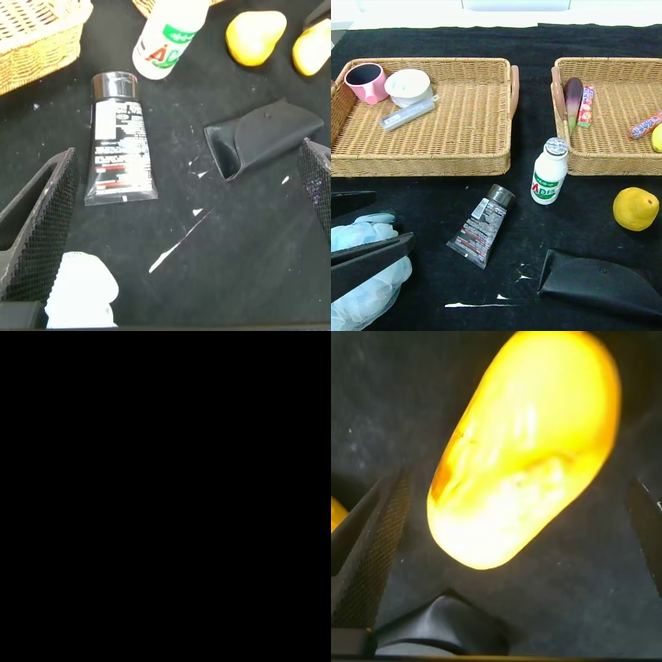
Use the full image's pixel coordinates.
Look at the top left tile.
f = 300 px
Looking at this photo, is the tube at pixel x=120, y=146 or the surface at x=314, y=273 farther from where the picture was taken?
The surface at x=314, y=273 is further.

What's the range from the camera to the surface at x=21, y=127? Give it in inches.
Looks like 11.3 in.

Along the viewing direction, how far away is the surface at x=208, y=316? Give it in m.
Roughly 0.296 m from the viewpoint.

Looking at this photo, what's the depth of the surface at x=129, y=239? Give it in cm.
29.1 cm or so.

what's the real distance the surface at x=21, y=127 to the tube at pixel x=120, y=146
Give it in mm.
Roughly 98 mm in a straight line.

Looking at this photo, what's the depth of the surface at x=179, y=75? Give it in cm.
Close to 38.3 cm.

